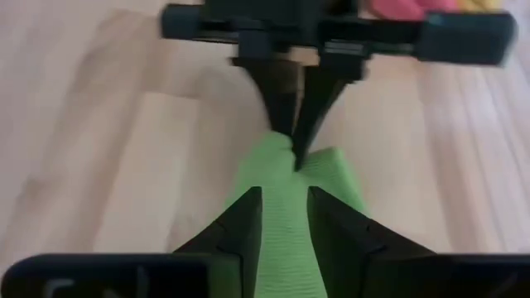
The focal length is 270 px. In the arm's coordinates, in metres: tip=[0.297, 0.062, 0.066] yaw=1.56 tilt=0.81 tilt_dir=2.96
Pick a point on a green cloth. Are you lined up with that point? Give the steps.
Green cloth: pixel (290, 278)
Going straight down, the gripper lands at: (256, 228)
Offset right in the picture ≈ 0.016 m
Offset up in the picture ≈ -0.031 m
Picture right, in the arm's axes = (cos(yaw), sin(yaw)) = (cos(1.56), sin(1.56)) = (0.011, 1.000)
Picture up, in the arm's axes = (-sin(yaw), cos(yaw)) = (-1.000, 0.011)
Move = offset right × picture right + offset up × picture up = 0.016 × (0.011, 1.000) + (-0.031) × (-1.000, 0.011) = (0.031, 0.016) m
Target = tip + move = (0.297, 0.062) + (0.031, 0.016) = (0.328, 0.078) m
Length of the move = √(0.031² + 0.016²) = 0.035 m
Lined up (within 0.02 m)? 0.035 ≥ 0.02, so no
